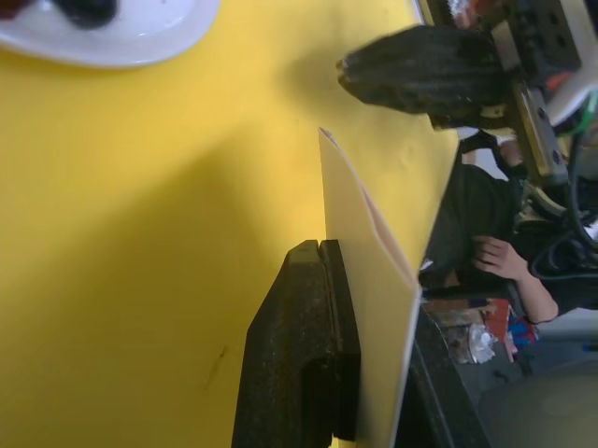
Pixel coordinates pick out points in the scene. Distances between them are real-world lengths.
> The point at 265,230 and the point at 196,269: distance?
approximately 3.3 centimetres
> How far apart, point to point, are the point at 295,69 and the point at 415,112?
approximately 5.9 centimetres
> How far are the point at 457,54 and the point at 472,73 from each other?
approximately 1.0 centimetres
